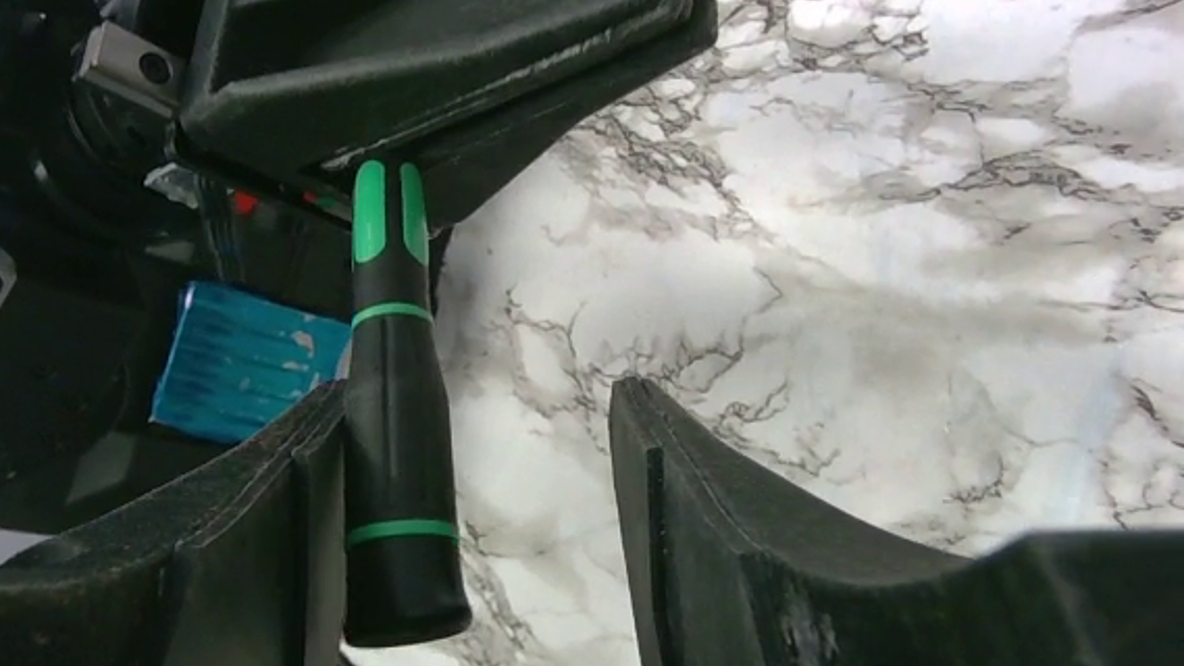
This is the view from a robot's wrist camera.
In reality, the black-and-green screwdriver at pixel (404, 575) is 0.015 meters wide.
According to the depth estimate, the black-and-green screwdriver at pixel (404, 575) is 0.109 meters from the camera.
